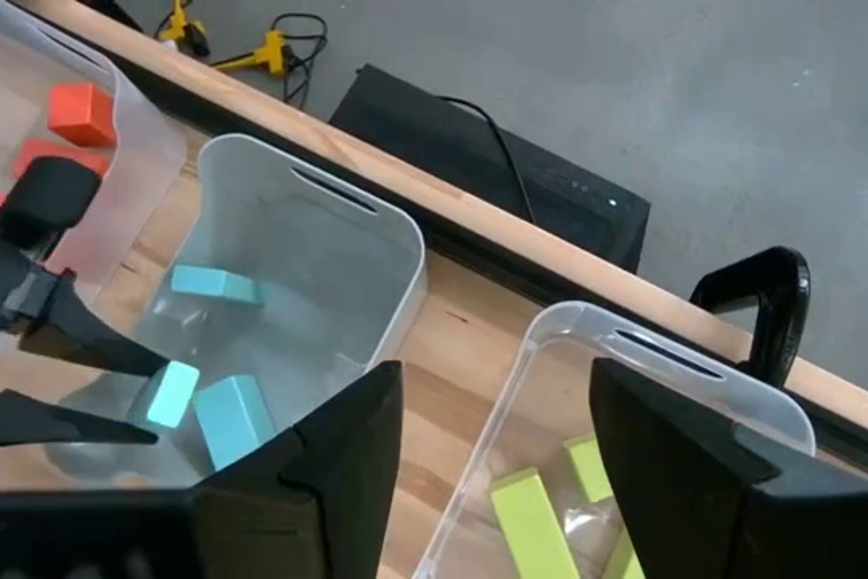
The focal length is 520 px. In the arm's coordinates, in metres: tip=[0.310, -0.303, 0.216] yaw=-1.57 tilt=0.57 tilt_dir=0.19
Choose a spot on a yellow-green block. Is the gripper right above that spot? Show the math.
Yellow-green block: at (534, 537)
Going straight down, the gripper lands at: (511, 391)
Error right in the image ≈ 0.011 m
Error up in the image ≈ -0.078 m
Image right, in the arm's axes = (cos(yaw), sin(yaw)) = (cos(-1.57), sin(-1.57)) = (0.001, -1.000)
Image up, in the arm's axes = (-sin(yaw), cos(yaw)) = (1.000, 0.001)
Move = error right × image right + error up × image up = 0.011 × (0.001, -1.000) + (-0.078) × (1.000, 0.001) = (-0.078, -0.011) m
Goal = tip + move = (0.310, -0.303) + (-0.078, -0.011) = (0.232, -0.314) m
Length of the move = √((-0.078)² + (-0.011)²) = 0.079 m
Lined up (within 0.02 m)? 0.079 ≥ 0.02, so no
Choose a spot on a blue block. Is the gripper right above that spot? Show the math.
Blue block: at (235, 418)
Going straight down, the gripper lands at: (511, 391)
Error right in the image ≈ -0.161 m
Error up in the image ≈ -0.017 m
Image right, in the arm's axes = (cos(yaw), sin(yaw)) = (cos(-1.57), sin(-1.57)) = (0.001, -1.000)
Image up, in the arm's axes = (-sin(yaw), cos(yaw)) = (1.000, 0.001)
Move = error right × image right + error up × image up = -0.161 × (0.001, -1.000) + (-0.017) × (1.000, 0.001) = (-0.017, 0.161) m
Goal = tip + move = (0.310, -0.303) + (-0.017, 0.161) = (0.293, -0.142) m
Length of the move = √((-0.017)² + 0.161²) = 0.162 m
Lined up (within 0.02 m)? 0.162 ≥ 0.02, so no
